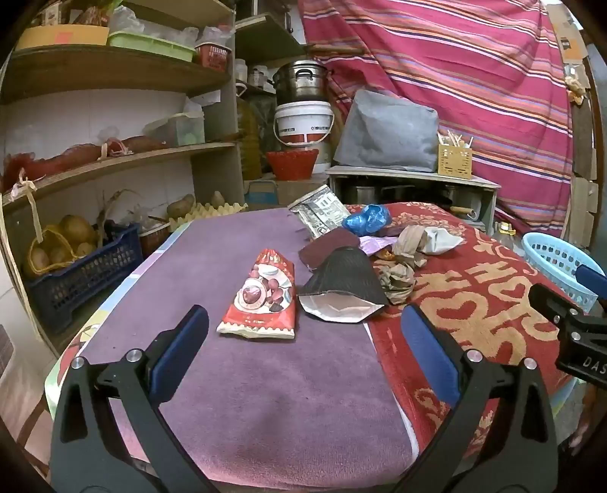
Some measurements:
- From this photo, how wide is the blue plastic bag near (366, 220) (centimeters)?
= 4.1
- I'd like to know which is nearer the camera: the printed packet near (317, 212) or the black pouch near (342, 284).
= black pouch
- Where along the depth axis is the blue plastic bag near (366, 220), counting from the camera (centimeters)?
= 34.8
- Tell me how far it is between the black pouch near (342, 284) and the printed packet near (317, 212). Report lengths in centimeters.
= 19.7
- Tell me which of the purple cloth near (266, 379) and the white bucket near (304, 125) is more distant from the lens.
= white bucket
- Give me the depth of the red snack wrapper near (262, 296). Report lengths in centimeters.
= 23.5
